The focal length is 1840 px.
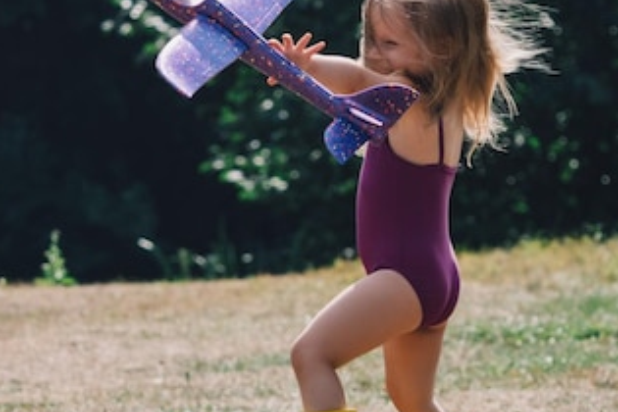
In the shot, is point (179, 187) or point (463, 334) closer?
point (463, 334)

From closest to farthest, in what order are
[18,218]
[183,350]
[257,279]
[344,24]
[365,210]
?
1. [365,210]
2. [183,350]
3. [257,279]
4. [344,24]
5. [18,218]

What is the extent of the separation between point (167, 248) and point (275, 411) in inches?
774

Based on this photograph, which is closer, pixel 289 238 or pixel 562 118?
pixel 562 118

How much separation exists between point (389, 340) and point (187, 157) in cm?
2361

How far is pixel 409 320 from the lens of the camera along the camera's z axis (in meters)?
5.28

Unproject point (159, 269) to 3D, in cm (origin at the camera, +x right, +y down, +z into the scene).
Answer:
(-217, 93, 2670)

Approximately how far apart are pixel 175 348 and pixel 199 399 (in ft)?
6.31

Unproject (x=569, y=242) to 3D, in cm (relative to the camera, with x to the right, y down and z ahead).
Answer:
(207, 29, 1466)

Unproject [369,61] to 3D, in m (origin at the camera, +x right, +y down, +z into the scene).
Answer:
(0.18, -0.44, 5.57)

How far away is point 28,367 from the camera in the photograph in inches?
381

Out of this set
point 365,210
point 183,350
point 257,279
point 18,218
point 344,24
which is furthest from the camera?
point 18,218

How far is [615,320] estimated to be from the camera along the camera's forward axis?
1038cm

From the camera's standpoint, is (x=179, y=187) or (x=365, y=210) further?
(x=179, y=187)

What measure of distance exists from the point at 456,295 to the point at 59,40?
23218 millimetres

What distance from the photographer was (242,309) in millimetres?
11879

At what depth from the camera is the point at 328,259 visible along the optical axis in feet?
63.3

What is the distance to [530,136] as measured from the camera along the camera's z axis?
1880cm

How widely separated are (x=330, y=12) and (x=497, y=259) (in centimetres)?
529

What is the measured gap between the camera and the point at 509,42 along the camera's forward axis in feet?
18.3

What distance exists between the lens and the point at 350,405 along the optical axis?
825cm

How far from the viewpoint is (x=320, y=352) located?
522 cm

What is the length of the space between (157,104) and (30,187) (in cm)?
321
